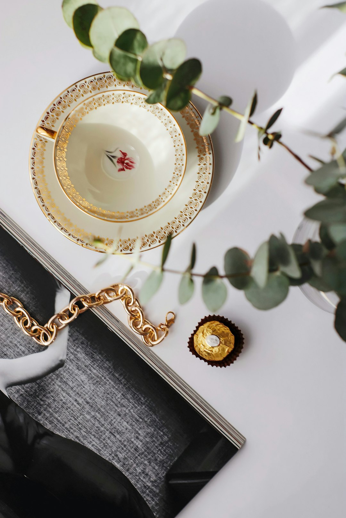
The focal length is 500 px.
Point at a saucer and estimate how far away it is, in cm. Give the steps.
Position in the image: (132, 227)
Edge pixels: (31, 148), (204, 202)
Apparent span = sqrt((204 - 31)^2 + (202 - 148)^2) = 181 px
Actual span: about 13.9 cm
Distance = focal length * actual span / apparent span = 500 * 13.9 / 181 = 38.4 cm
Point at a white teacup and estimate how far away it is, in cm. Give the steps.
Position in the image: (118, 155)
Edge pixels: (37, 132), (184, 173)
Apparent span = sqrt((184 - 37)^2 + (173 - 132)^2) = 153 px
Actual span: about 11.9 cm
Distance = focal length * actual span / apparent span = 500 * 11.9 / 153 = 38.9 cm
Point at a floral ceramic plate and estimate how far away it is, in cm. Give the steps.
Position in the image: (118, 166)
Edge pixels: (34, 133), (205, 198)
Apparent span = sqrt((205 - 34)^2 + (198 - 133)^2) = 183 px
Actual span: about 14.2 cm
Distance = focal length * actual span / apparent span = 500 * 14.2 / 183 = 38.8 cm
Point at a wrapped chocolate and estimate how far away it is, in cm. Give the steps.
Position in the image: (216, 341)
Edge pixels: (191, 334), (242, 348)
Apparent span = sqrt((242 - 191)^2 + (348 - 334)^2) = 53 px
Actual span: about 4.0 cm
Distance = focal length * actual span / apparent span = 500 * 4.0 / 53 = 37.7 cm
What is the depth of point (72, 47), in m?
0.399
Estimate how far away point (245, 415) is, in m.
0.386
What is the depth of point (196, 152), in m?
0.375
